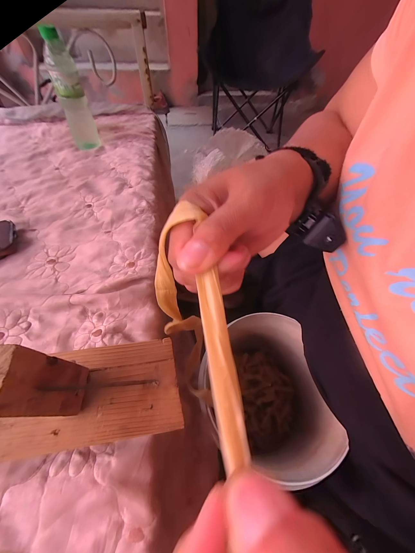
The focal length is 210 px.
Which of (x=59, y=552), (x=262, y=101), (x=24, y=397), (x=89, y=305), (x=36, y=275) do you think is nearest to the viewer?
(x=24, y=397)

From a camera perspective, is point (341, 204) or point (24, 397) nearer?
point (24, 397)

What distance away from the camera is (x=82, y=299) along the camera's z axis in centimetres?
28.3

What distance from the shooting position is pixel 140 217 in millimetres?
402

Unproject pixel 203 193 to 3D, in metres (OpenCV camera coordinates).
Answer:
(-0.003, -0.056, 0.139)

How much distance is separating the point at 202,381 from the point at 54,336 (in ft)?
0.772

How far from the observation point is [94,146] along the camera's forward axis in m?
0.573

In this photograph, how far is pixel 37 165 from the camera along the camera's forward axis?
1.697ft

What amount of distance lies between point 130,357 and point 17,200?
1.470 feet

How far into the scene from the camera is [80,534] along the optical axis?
17.4 centimetres

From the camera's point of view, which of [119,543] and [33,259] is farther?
[33,259]

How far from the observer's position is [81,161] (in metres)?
0.523

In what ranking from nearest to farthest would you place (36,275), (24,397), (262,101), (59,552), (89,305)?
(24,397)
(59,552)
(89,305)
(36,275)
(262,101)

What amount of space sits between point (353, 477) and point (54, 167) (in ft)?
2.603

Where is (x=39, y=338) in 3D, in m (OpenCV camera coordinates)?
(-0.217, 0.080, 0.268)

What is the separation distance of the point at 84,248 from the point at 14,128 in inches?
24.08

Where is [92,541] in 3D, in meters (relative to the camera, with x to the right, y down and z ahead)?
(-0.096, 0.220, 0.172)

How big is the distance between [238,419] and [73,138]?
786mm

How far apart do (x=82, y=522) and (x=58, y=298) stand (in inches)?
9.10

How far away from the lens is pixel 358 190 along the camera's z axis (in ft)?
0.595

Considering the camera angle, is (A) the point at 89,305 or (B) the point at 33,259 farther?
(B) the point at 33,259

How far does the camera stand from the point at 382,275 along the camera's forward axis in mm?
153

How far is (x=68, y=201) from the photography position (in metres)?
0.428
